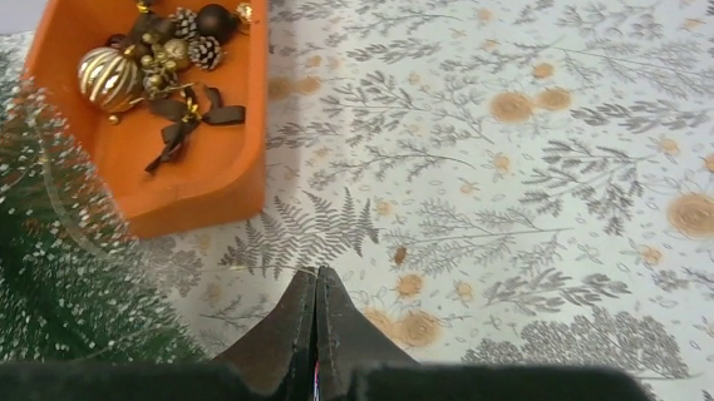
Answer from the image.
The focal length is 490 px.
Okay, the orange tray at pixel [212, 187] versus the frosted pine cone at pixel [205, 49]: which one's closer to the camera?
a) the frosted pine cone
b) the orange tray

b

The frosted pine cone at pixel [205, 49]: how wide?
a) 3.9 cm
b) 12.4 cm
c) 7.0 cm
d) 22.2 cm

a

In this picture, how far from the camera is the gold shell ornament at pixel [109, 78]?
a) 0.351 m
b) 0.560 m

b

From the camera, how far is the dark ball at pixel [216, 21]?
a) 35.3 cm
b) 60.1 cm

b

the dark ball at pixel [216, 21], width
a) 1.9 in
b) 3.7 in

a

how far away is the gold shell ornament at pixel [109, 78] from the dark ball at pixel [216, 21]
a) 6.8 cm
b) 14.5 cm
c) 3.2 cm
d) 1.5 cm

b

